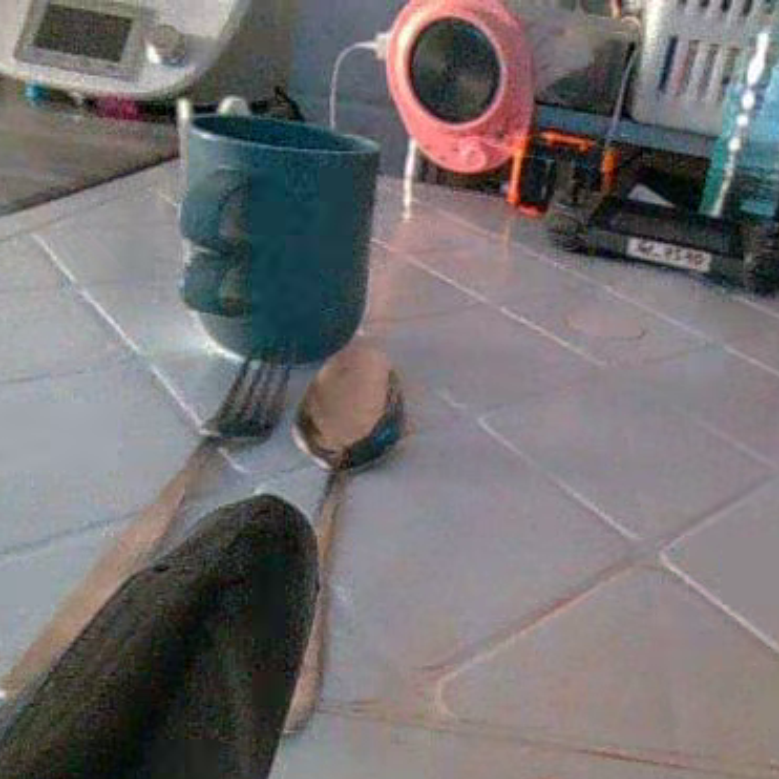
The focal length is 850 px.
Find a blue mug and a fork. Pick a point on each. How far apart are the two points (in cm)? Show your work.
Blue mug: pixel (280, 194), depth: about 31.1 cm
Fork: pixel (248, 414), depth: about 31.6 cm
Gap in the image plane: about 8.2 cm
Depth gap = 31.6 - 31.1 = 0.5 cm
Total distance = sqrt(gap in the image plane^2 + depth gap^2) = sqrt(8.2^2 + 0.5^2) = 8.2 cm
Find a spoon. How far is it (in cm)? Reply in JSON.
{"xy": [349, 414], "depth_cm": 30.4}
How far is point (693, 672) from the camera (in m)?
0.233
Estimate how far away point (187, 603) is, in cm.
7.3
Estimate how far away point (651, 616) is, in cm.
25.2
